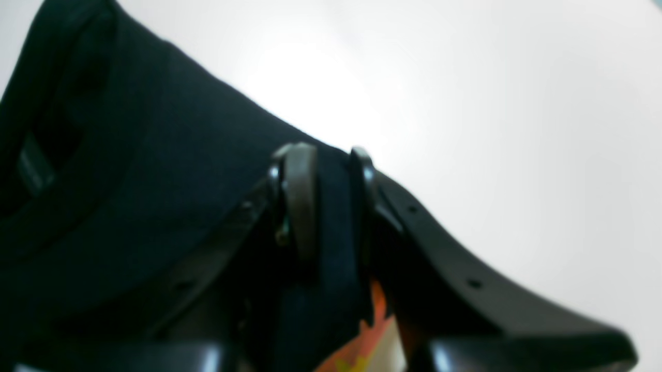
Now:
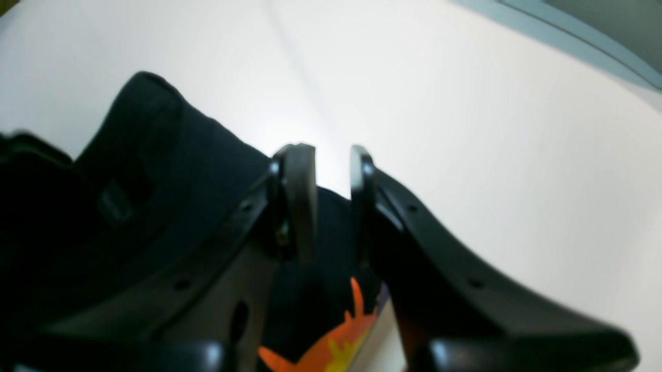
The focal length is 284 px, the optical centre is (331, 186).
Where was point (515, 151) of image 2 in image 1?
[598, 91]
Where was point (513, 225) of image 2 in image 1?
[590, 191]
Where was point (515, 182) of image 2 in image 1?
[596, 133]
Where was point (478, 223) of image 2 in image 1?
[543, 188]
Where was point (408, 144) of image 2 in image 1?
[453, 80]
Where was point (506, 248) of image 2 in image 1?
[578, 222]
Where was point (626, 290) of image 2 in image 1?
out of view
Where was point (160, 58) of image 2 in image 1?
out of view
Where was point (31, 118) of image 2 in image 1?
out of view
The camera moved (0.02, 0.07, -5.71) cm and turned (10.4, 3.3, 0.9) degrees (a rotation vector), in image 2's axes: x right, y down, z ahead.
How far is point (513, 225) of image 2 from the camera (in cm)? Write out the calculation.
Match in image 1: (590, 191)
Lens distortion: small
With the camera's turn undone = (590, 191) rotated by (-10.4, -3.3, -0.9) degrees = (566, 238)
Disparity in x = 566 - 513 = 53 px
Pixels from centre = 566 - 331 = 235 px
Depth = (focal length * move right - pixels from centre * move ahead) / disparity = (284 * 0.02 - 235 * (-5.71)) / 53 = (5.68 - (-1341.85)) / 53 = 1347.53 / 53 = 25.4 cm
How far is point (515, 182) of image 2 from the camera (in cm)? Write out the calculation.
Match in image 1: (596, 133)
Lens distortion: small
With the camera's turn undone = (596, 133) rotated by (-10.4, -3.3, -0.9) degrees = (562, 183)
Disparity in x = 562 - 515 = 47 px
Pixels from centre = 562 - 331 = 231 px
Depth = (focal length * move right - pixels from centre * move ahead) / disparity = (284 * 0.02 - 231 * (-5.71)) / 47 = (5.68 - (-1319.01)) / 47 = 1324.69 / 47 = 28.2 cm
